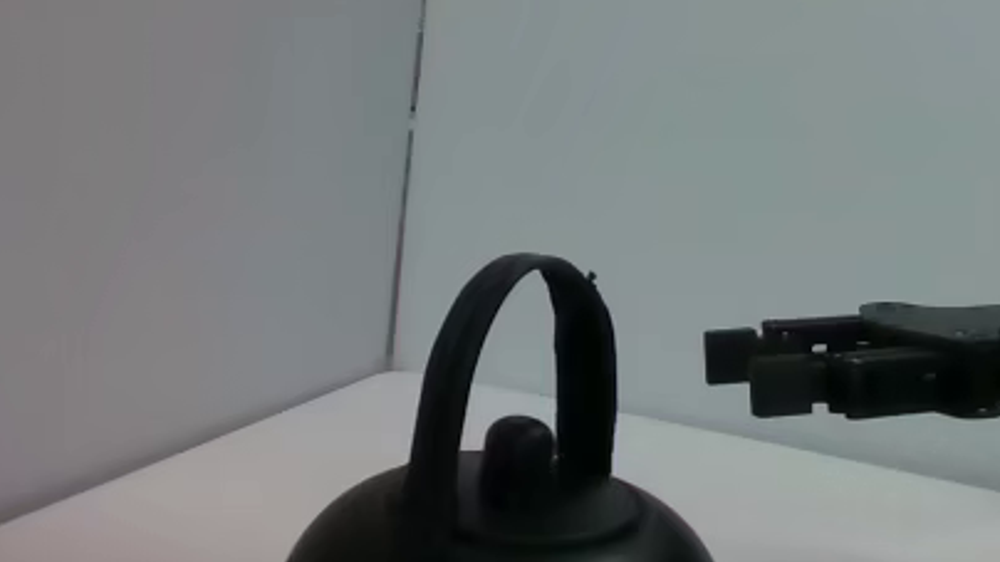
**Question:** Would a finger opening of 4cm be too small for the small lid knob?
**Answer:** no

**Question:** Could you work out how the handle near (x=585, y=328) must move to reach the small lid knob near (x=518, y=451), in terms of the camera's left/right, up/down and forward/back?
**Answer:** left by 1.7cm, down by 3.0cm, back by 3.6cm

